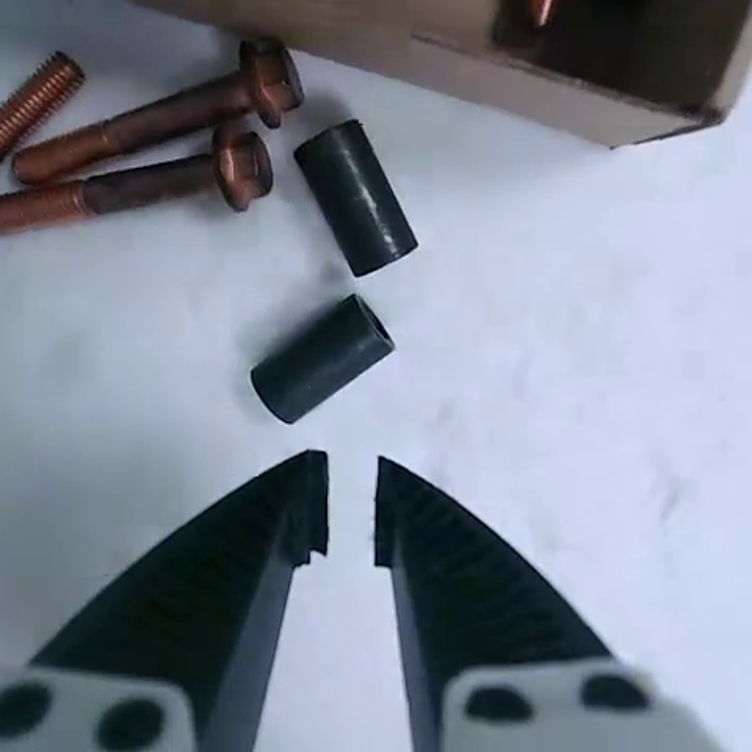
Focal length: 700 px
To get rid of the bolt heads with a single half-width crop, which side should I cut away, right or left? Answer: Left.
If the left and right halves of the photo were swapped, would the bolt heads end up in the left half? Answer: No.
